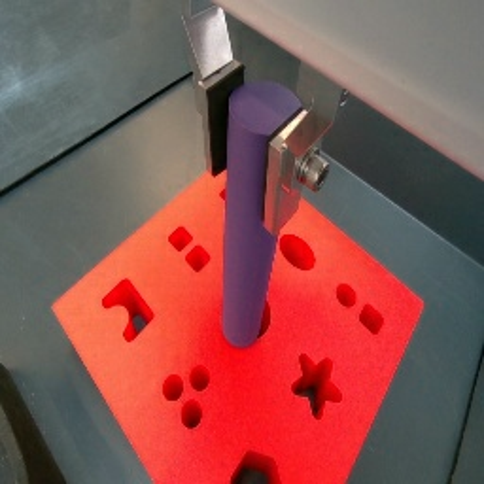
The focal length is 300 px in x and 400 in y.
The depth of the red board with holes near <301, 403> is 216 millimetres.
